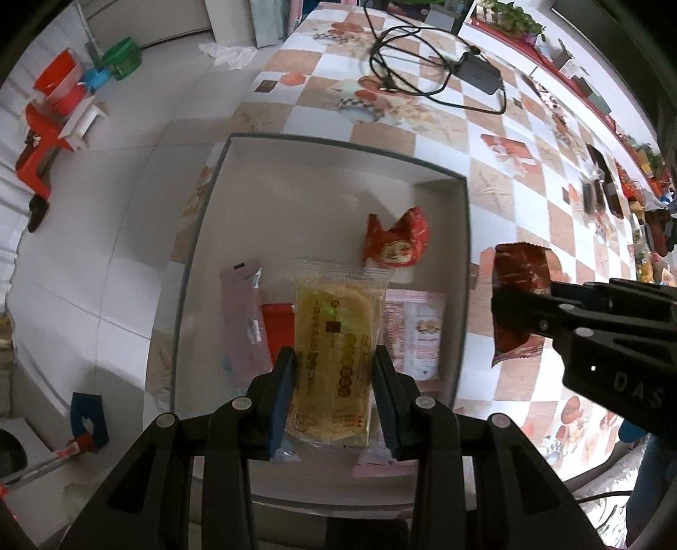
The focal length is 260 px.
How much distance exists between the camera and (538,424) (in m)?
0.222

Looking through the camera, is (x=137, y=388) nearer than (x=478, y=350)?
No

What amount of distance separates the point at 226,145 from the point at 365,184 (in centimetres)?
13.7

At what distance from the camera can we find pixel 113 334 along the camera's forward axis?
30.14 inches

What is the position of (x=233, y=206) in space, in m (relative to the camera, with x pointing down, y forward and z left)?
(-0.075, 0.218, 0.090)

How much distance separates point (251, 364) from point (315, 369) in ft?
0.365

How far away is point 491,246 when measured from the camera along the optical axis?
0.789 feet

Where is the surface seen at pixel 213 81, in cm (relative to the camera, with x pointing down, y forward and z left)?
(-107.7, 92.9, 61.9)

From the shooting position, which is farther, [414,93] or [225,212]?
[414,93]

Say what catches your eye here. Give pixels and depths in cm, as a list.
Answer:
- yellow pastry packet [334,338]: 11.5 cm
- grey tray [339,177]: 22.9 cm
- grey box [339,146]: 20.2 cm

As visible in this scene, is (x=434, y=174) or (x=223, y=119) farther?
(x=223, y=119)

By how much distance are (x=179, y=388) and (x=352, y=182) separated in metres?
0.251

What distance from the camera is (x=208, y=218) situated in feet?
0.677

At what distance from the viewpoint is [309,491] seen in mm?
188

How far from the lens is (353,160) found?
0.702ft

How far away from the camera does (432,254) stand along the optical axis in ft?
0.751

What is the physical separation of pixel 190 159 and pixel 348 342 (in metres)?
1.114

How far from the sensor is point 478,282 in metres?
0.235
